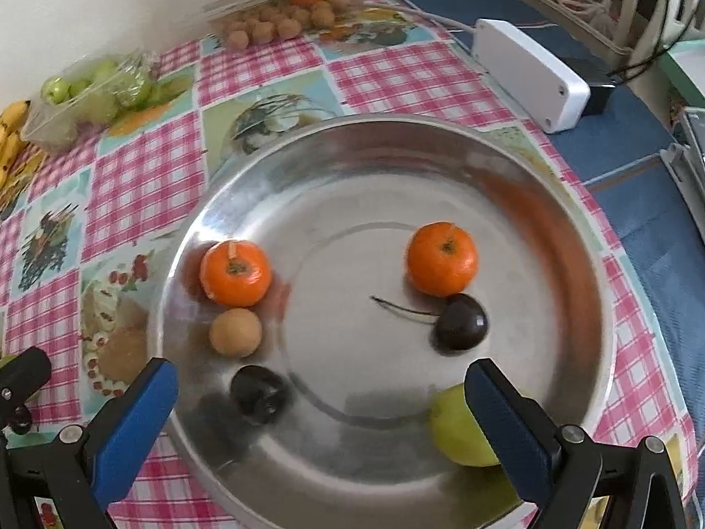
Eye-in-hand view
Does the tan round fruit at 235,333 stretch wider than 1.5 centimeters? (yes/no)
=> Yes.
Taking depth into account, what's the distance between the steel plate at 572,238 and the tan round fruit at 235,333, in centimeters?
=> 18.0 centimeters.
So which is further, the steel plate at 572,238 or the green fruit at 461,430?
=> The steel plate.
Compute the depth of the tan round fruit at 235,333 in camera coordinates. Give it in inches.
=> 6.4 inches.
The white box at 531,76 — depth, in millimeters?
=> 197 millimeters.
